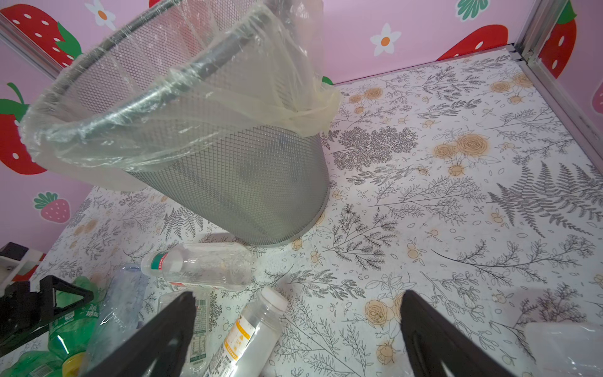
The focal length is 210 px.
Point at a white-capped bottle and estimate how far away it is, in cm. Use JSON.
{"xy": [239, 359], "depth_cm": 24.7}
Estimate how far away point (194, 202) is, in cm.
22.9
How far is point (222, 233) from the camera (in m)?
0.43
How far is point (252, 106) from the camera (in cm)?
16.1
